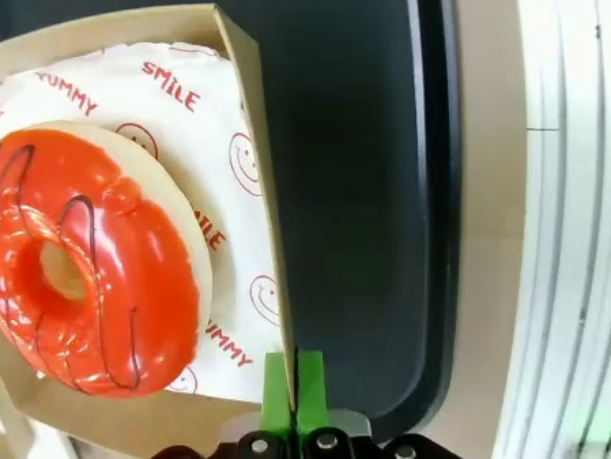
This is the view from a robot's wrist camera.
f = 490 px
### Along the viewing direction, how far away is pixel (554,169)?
28.1 centimeters

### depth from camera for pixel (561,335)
31.4 centimeters

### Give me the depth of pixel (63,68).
12.9 centimeters

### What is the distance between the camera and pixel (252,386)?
15.9 centimeters

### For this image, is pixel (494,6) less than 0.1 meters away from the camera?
No

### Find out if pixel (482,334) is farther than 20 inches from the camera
No

